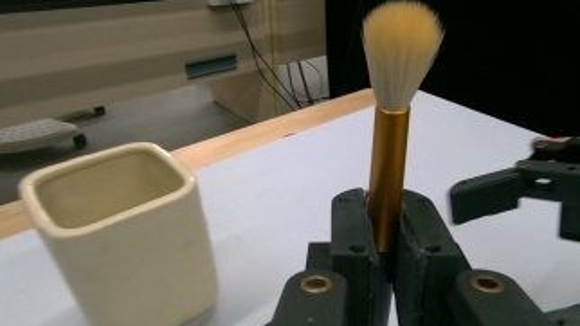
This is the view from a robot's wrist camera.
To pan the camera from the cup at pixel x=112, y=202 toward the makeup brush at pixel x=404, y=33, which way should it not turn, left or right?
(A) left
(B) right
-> (A)
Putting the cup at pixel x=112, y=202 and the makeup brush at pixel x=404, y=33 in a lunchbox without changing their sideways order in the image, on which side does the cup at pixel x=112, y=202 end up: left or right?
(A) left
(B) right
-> (A)
